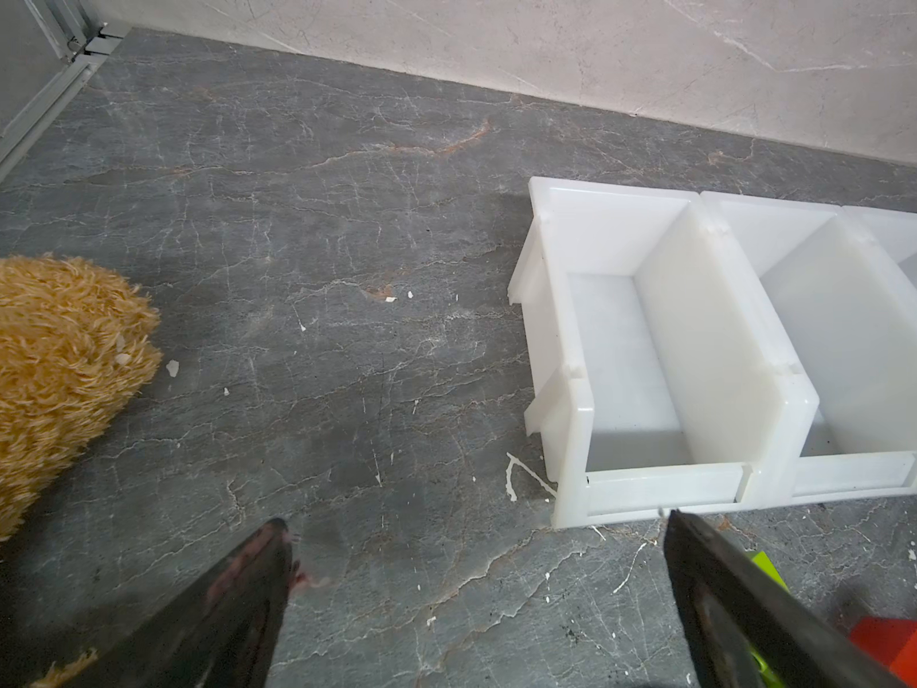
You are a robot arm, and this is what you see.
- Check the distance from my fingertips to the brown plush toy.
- Distance from the fingertips to the brown plush toy: 6.8 in.
